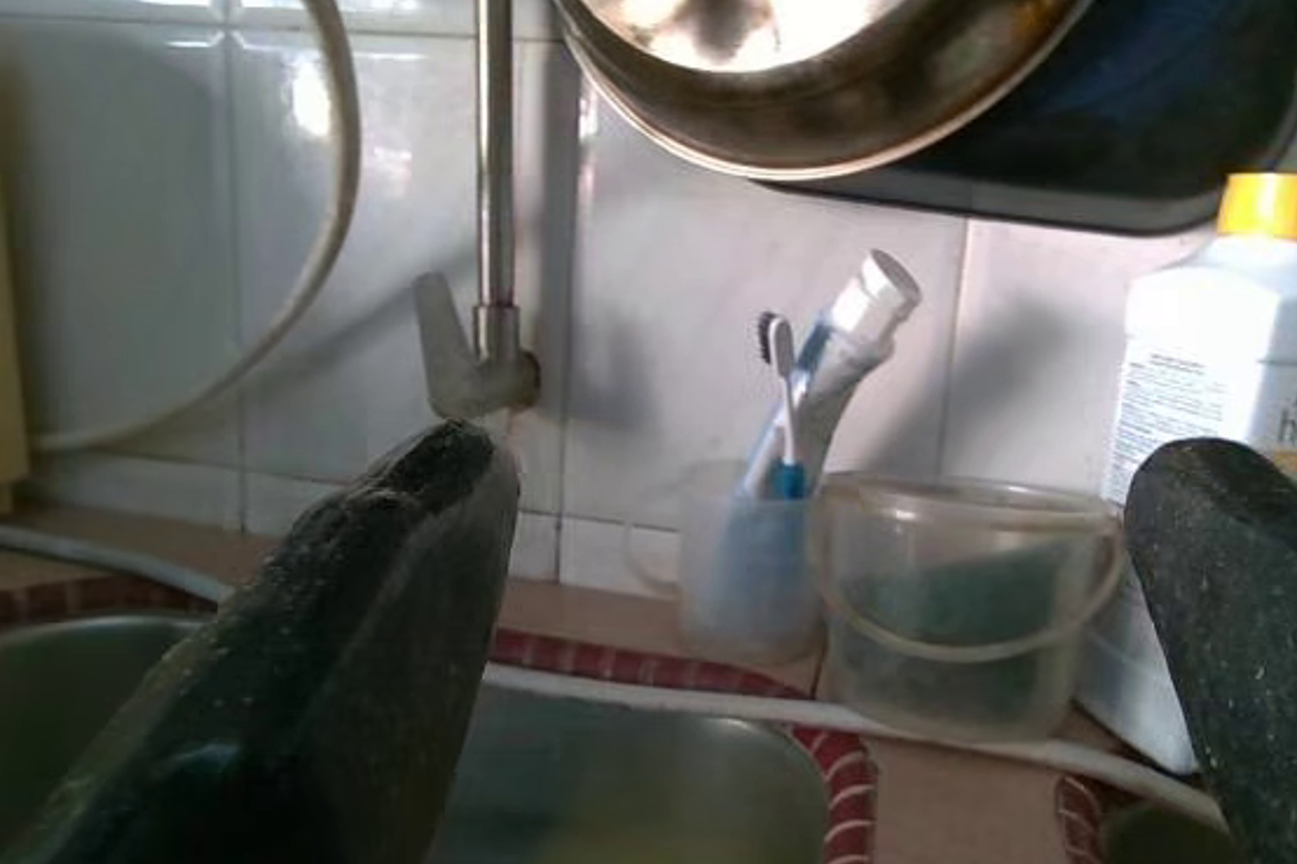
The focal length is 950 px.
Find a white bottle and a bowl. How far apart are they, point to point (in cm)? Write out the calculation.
White bottle: pixel (1260, 340), depth ≈ 32.4 cm
Bowl: pixel (963, 586), depth ≈ 34.5 cm
Offset in the image plane ≈ 13.2 cm
Depth offset = 34.5 − 32.4 = 2.1 cm
Distance = √(offset in the image plane² + depth offset²) = √(13.2² + 2.1²) = 13.4 cm
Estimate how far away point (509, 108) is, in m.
0.43
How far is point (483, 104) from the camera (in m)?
0.43
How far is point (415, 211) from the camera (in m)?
0.48
